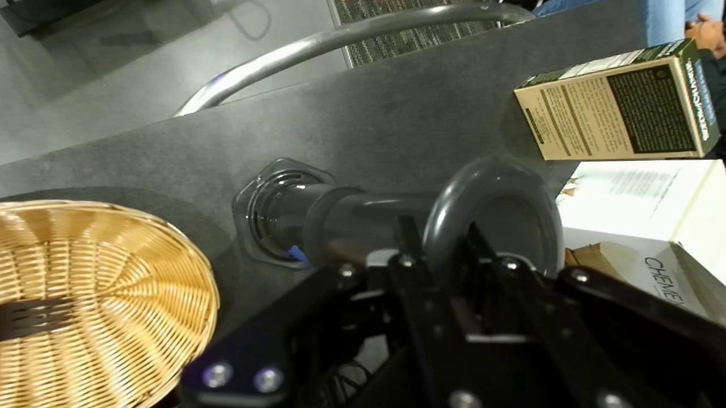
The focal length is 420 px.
estimated depth of the surface at (203, 79): 109.3 cm
distant one of the surface at (296, 113), the surface at (372, 56): The surface at (372, 56)
the surface at (536, 335) distance from the surface at (203, 79): 115.8 cm
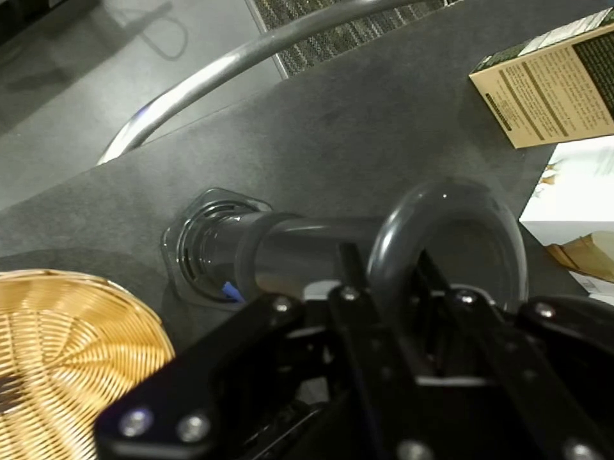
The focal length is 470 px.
estimated depth of the surface at (117, 308): 31.1 cm
distant one of the surface at (338, 51), the surface at (114, 279): The surface at (338, 51)
the surface at (564, 42) distance from the surface at (27, 388): 49.9 cm
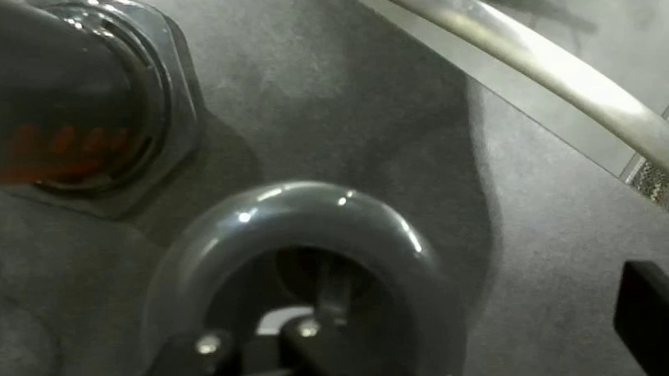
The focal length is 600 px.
estimated depth of the surface at (202, 6): 27.3 cm
distant one of the surface at (642, 98), the surface at (536, 142): The surface at (642, 98)
the surface at (642, 98) distance from the surface at (203, 89): 108.8 cm
